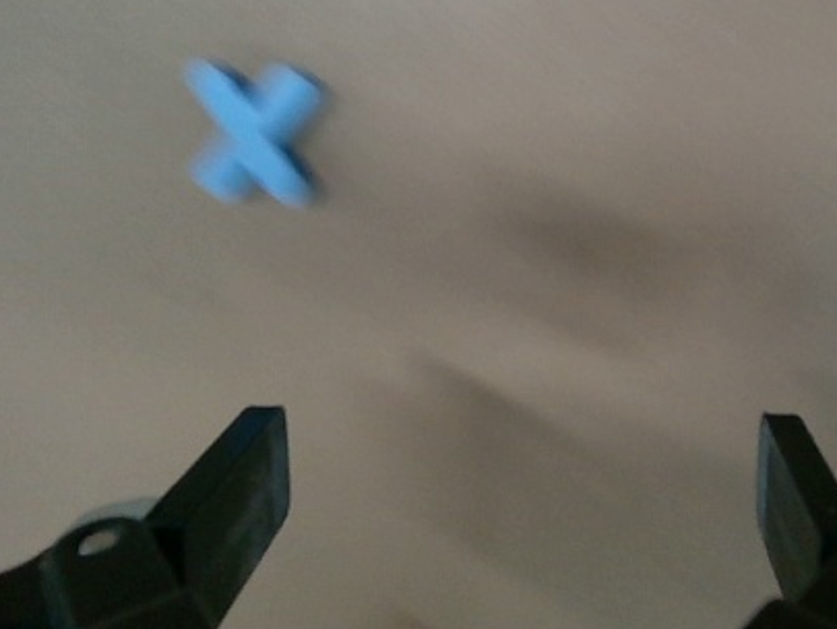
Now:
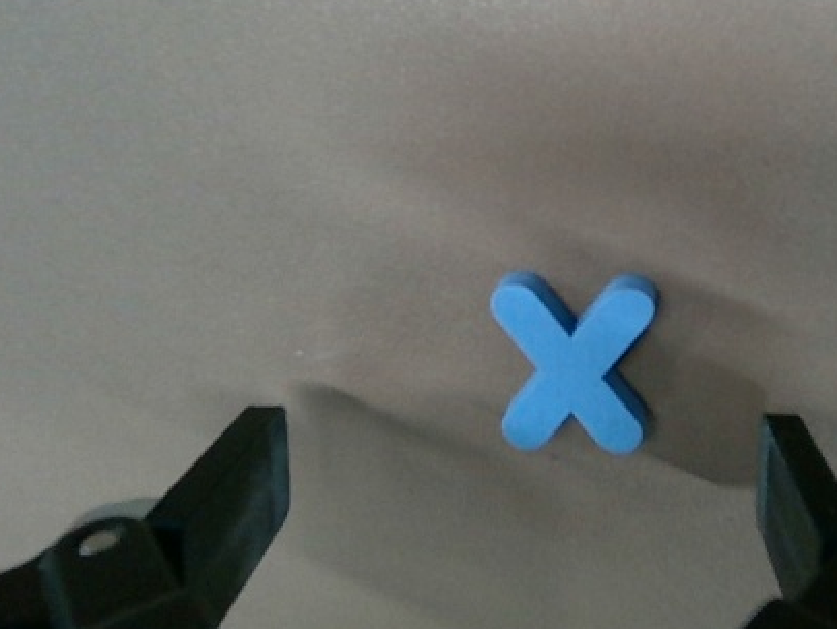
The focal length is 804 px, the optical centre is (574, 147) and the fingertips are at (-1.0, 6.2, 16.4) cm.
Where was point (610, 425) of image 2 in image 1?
[285, 182]
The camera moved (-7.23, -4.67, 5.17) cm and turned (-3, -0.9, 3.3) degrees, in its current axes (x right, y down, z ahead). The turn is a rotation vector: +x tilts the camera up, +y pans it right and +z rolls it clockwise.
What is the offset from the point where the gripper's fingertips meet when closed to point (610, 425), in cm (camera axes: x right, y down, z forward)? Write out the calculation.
In image 1: (285, 182)
Lens distortion: small
Corrected for the turn = (285, 182) rotated by (3, 0.9, -3.3) degrees = (301, 156)
Shift in x = 301 − 610 = -309 px
Pixels from centre = 301 − 574 = -273 px
Depth = (focal length × move right − pixels from centre × move ahead) ÷ shift = (804 × (-7.23) − (-273) × 5.17) ÷ (-309) = (-5812.92 − (-1411.41)) ÷ (-309) = -4401.51 ÷ (-309) = 14.2 cm
Right of the camera = (x − centre x) × depth ÷ focal length = (610 − 574) × 14.2 ÷ 804 = 0.6 cm
Down from the camera = (y − centre y) × depth ÷ focal length = (425 − 147) × 14.2 ÷ 804 = 4.9 cm
Offset = (right, down, depth) − fingertips = (0.6, 4.9, 14.2) − (-1.0, 6.2, 16.4) = (1.6, -1.3, -2.2) cm
Between the fingers? maybe
